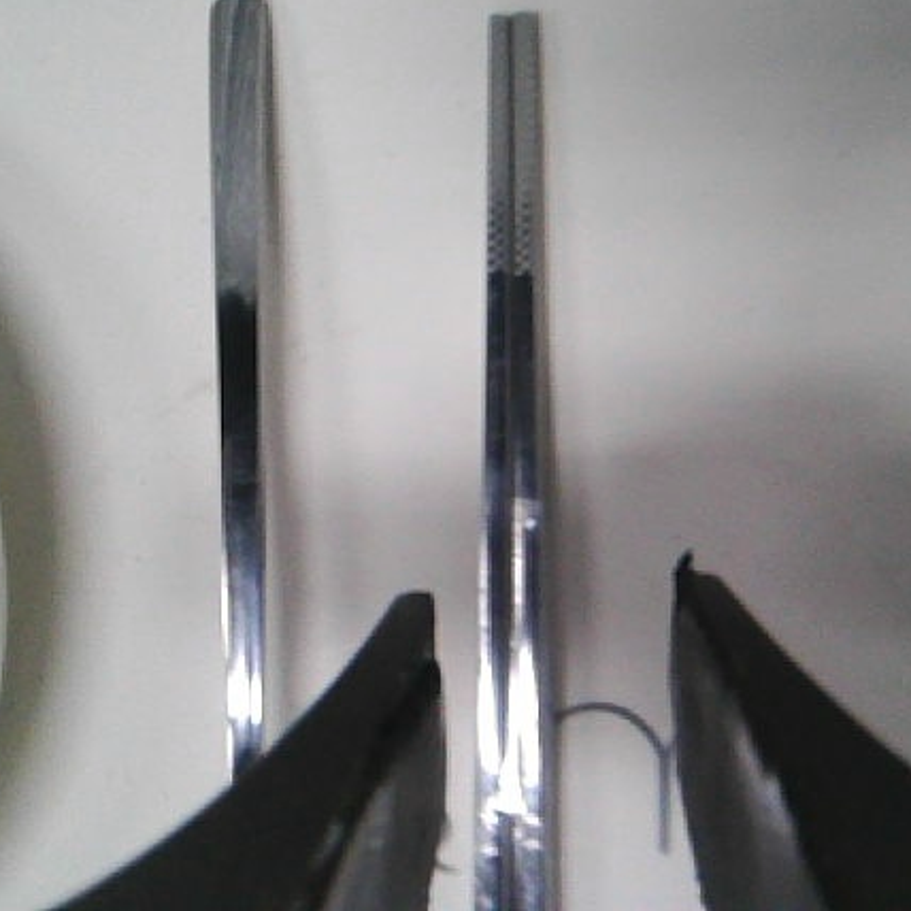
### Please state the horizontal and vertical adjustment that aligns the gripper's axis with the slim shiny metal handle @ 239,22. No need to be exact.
left: 5 cm / up: 6 cm

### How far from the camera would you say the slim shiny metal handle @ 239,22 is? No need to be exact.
17 cm

